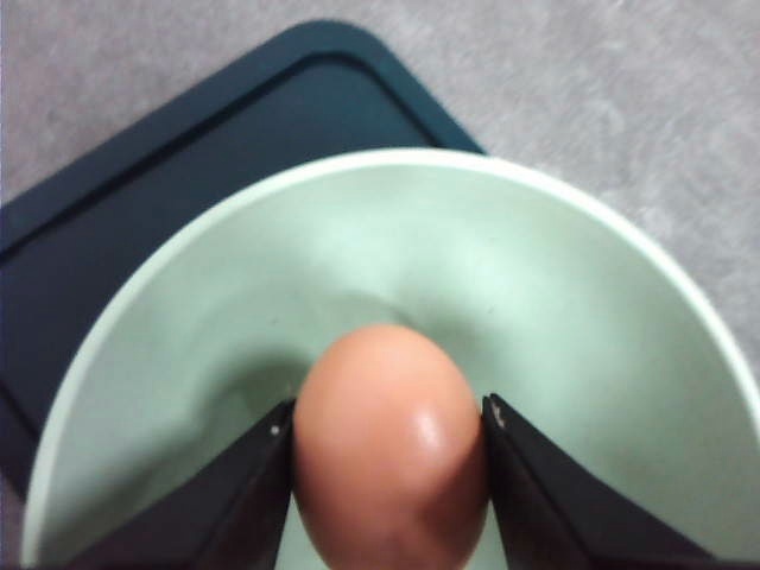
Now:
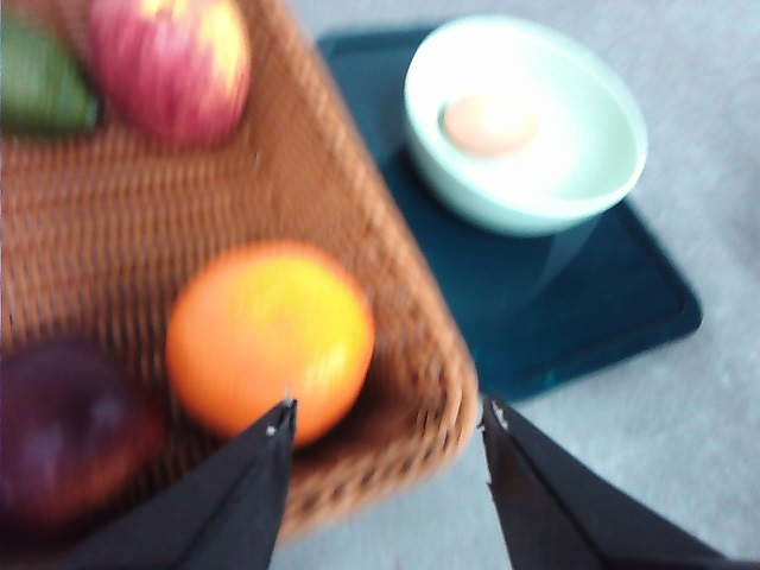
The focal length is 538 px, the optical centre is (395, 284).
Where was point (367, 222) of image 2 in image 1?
out of view
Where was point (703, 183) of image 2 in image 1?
out of view
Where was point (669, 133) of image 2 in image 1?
[744, 135]
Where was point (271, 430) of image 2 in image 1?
on the gripper
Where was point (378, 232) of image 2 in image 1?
out of view
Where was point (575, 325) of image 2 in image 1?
out of view
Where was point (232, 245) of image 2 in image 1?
out of view
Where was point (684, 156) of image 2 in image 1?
out of view
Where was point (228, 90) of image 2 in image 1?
out of view
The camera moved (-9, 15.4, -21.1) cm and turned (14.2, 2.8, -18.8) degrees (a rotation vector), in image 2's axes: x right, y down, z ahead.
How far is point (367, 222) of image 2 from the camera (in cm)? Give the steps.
Match in image 1: out of view, so can't triangulate
Estimated depth ~ 23.4 cm
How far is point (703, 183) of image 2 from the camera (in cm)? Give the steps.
Match in image 1: out of view, so can't triangulate
Estimated depth ~ 39.9 cm
